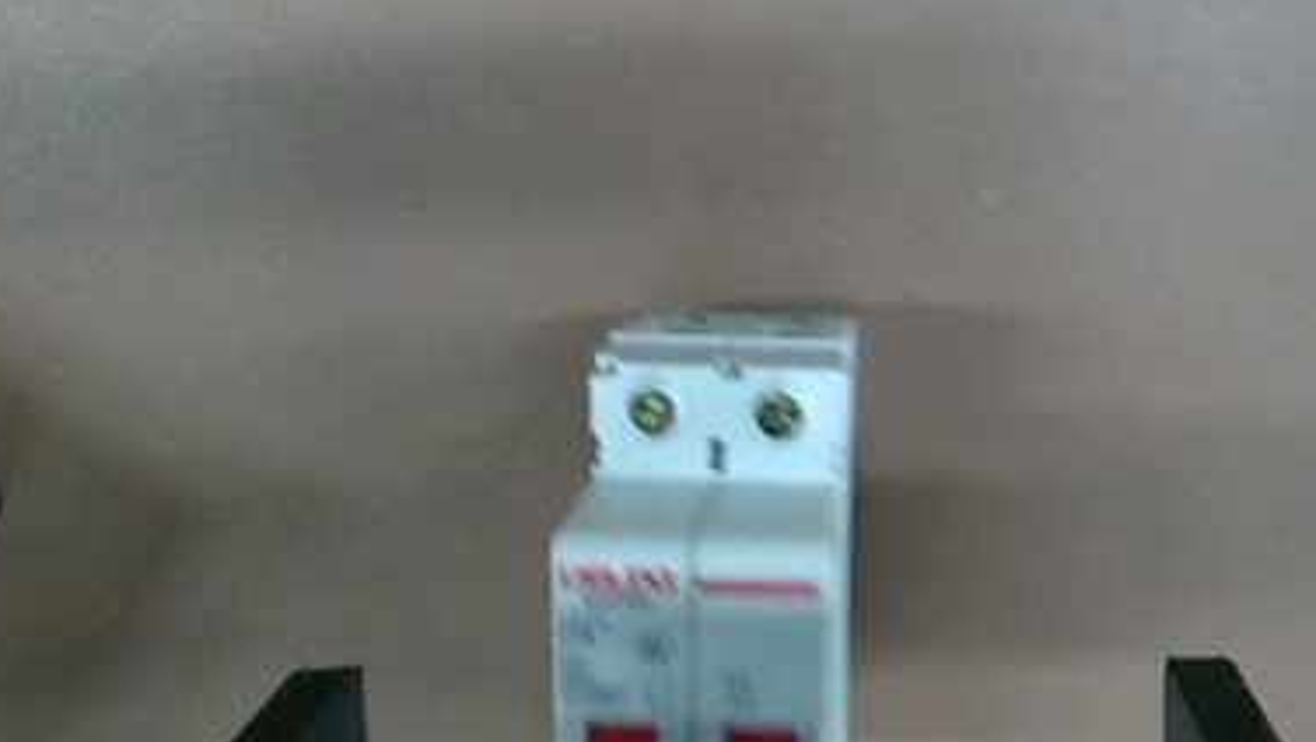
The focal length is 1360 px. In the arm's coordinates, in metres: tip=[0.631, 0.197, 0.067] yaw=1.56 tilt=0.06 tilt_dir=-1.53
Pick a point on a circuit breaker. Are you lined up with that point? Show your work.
Circuit breaker: at (705, 603)
Where the gripper would land: (775, 648)
Offset right in the image ≈ -0.009 m
Offset up in the image ≈ 0.006 m
Image right, in the arm's axes = (cos(yaw), sin(yaw)) = (cos(1.56), sin(1.56)) = (0.011, 1.000)
Image up, in the arm's axes = (-sin(yaw), cos(yaw)) = (-1.000, 0.011)
Move = offset right × image right + offset up × image up = -0.009 × (0.011, 1.000) + 0.006 × (-1.000, 0.011) = (-0.006, -0.009) m
Target = tip + move = (0.631, 0.197) + (-0.006, -0.009) = (0.625, 0.188) m
Distance to move = √((-0.006)² + (-0.009)²) = 0.011 m
Lined up (within 0.02 m)? 0.011 < 0.02, so yes
